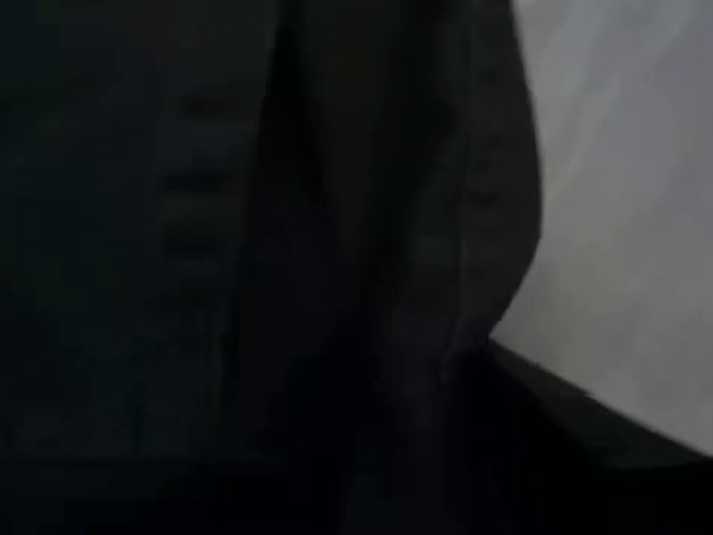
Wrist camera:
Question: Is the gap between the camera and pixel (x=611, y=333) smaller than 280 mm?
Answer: yep

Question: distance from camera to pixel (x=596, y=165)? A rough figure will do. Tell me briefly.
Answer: Depth: 117 mm.

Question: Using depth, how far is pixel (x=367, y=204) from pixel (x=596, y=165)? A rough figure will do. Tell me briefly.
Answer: 58 mm

